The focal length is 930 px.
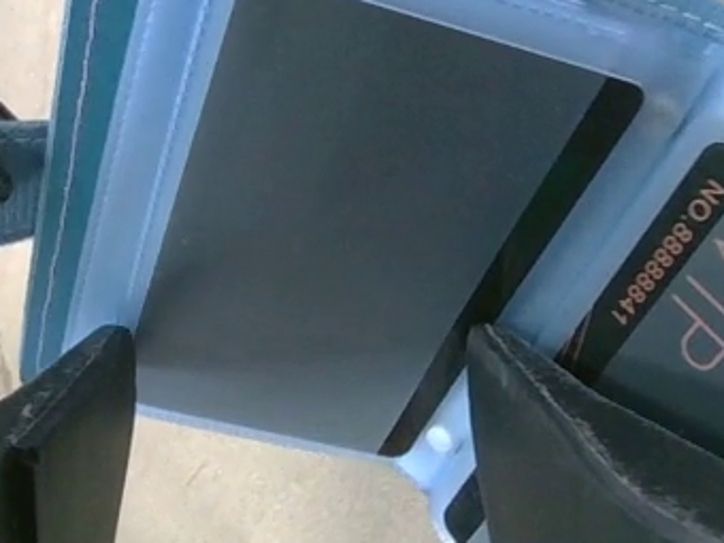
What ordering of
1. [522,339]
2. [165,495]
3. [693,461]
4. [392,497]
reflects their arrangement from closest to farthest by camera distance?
[693,461], [522,339], [392,497], [165,495]

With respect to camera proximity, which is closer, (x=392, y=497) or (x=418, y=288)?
(x=418, y=288)

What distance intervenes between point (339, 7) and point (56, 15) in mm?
184

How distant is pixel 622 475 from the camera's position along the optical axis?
0.087m

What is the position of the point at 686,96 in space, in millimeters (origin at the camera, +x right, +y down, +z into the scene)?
(39, -21, 112)

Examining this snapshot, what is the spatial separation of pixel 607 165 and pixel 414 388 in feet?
0.157

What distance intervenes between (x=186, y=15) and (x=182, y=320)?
48 mm

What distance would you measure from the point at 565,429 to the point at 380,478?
0.096 meters

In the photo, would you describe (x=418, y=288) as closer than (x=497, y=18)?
No

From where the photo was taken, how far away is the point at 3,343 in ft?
1.134

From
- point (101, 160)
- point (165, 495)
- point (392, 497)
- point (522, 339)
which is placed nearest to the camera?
point (101, 160)

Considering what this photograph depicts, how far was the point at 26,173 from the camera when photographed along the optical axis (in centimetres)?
12.3

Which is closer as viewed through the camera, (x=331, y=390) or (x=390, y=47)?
(x=390, y=47)

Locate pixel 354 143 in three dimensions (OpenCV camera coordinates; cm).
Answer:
(-0.1, -1.6, 11.6)

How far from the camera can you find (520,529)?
0.375 feet

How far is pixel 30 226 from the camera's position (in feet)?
0.415

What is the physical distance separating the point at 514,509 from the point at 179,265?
5.5 centimetres

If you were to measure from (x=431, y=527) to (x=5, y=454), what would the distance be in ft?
0.359

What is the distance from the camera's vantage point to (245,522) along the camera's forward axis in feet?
0.771

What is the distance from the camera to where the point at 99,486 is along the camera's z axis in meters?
0.120

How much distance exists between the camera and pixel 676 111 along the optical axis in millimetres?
113

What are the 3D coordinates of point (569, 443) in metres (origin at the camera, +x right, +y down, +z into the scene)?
(0.021, 0.017, 0.095)

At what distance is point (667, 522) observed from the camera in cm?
7.3
